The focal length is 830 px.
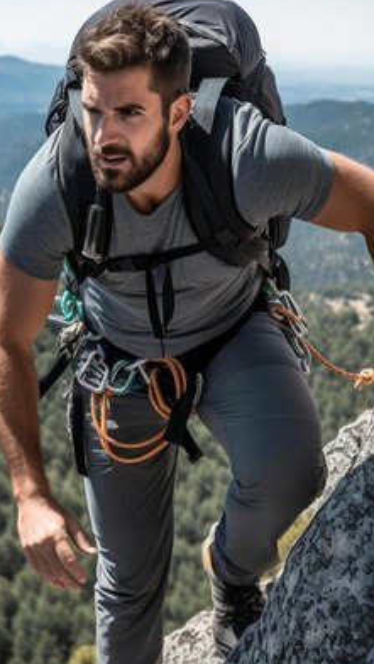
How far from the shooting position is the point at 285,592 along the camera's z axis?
5844mm

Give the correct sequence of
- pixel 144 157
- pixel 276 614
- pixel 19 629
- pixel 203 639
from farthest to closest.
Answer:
pixel 19 629 → pixel 203 639 → pixel 276 614 → pixel 144 157

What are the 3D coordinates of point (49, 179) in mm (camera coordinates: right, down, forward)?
(-814, -905, 4883)

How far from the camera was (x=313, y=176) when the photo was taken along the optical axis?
4.80m

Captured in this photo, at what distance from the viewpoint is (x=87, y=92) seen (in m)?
4.64

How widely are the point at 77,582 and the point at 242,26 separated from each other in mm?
3753

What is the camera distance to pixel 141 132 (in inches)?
186

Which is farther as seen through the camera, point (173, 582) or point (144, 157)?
point (173, 582)

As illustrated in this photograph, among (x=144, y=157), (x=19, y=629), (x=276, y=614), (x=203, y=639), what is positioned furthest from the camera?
(x=19, y=629)

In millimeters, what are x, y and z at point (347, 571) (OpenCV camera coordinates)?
(1036, 1551, 5362)

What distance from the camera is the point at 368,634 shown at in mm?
5130

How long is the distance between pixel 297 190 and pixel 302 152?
8.3 inches

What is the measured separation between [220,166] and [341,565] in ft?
8.80

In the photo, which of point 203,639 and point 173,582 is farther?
point 173,582

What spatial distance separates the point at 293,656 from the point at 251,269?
2640 mm

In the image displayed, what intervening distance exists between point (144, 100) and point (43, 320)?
155 cm

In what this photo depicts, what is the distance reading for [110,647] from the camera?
620cm

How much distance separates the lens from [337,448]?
810 cm

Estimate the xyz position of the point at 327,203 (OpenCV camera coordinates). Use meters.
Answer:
(0.83, -0.76, 4.94)

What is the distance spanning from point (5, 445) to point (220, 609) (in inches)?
114

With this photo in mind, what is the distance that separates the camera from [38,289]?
5.12 metres

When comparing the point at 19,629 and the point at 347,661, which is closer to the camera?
the point at 347,661

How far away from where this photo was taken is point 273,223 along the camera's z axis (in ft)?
18.5
